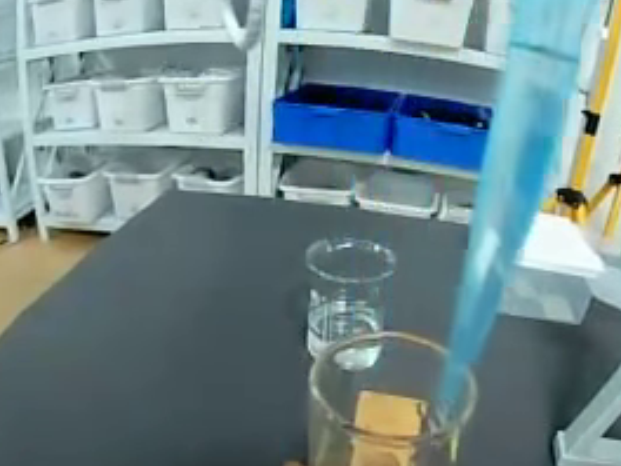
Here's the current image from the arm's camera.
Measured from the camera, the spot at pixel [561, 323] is 1.4 ft away.
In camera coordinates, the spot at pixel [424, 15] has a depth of 4.9 ft.
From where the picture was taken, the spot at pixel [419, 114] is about 6.6 ft away.
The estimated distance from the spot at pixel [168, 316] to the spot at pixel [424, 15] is 4.6 ft.
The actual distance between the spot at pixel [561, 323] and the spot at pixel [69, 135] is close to 7.2 ft.
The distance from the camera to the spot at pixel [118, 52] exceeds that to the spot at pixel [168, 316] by 6.3 ft.
